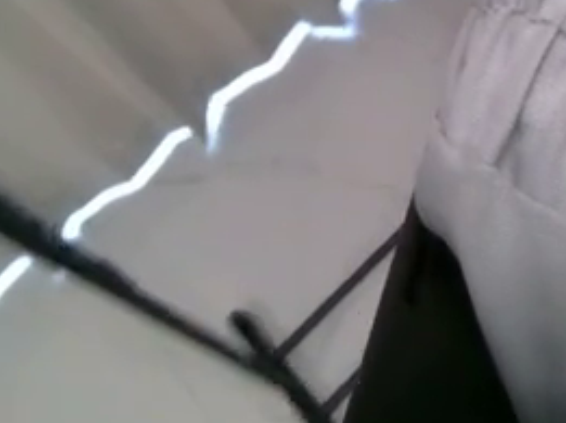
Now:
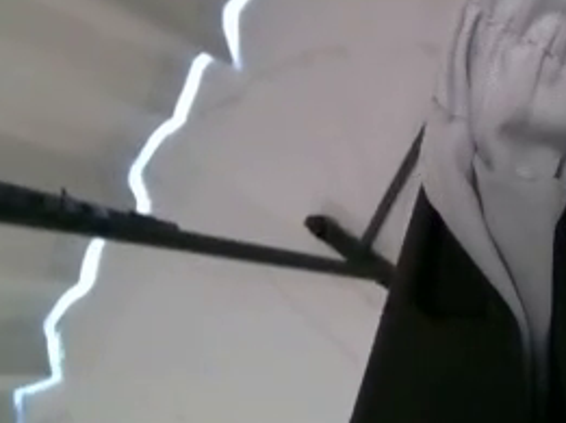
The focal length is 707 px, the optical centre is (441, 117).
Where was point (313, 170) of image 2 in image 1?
[249, 268]
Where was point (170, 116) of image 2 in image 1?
[129, 178]
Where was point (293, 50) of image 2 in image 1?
[266, 152]
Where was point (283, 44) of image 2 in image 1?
[257, 143]
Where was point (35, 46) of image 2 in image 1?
[36, 76]
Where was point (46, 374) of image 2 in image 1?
out of view
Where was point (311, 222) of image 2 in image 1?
[235, 316]
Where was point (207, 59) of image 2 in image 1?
[185, 135]
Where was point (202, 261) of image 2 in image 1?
[109, 325]
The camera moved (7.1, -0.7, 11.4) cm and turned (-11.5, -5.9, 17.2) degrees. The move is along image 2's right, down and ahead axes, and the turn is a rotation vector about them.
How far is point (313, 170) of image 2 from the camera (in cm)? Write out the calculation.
Same point in image 1: (249, 268)
Lens distortion: small
Without the rotation = (249, 268) rotated by (11.5, 5.9, -17.2) degrees = (358, 161)
Parallax in x = 358 - 313 = 45 px
Pixels from centre = 358 - 441 = -83 px
Depth = (focal length * move right - pixels from centre * move ahead) / parallax = (707 * 7.1 - (-83) * 11.4) / 45 = (5019.7 - (-946.2)) / 45 = 5965.9 / 45 = 132.6 cm
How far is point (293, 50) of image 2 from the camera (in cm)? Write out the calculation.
Same point in image 1: (266, 152)
Lens distortion: small
Without the rotation = (266, 152) rotated by (11.5, 5.9, -17.2) degrees = (337, 51)
Parallax in x = 337 - 293 = 44 px
Pixels from centre = 337 - 441 = -104 px
Depth = (focal length * move right - pixels from centre * move ahead) / parallax = (707 * 7.1 - (-104) * 11.4) / 44 = (5019.7 - (-1185.6)) / 44 = 6205.3 / 44 = 141.0 cm
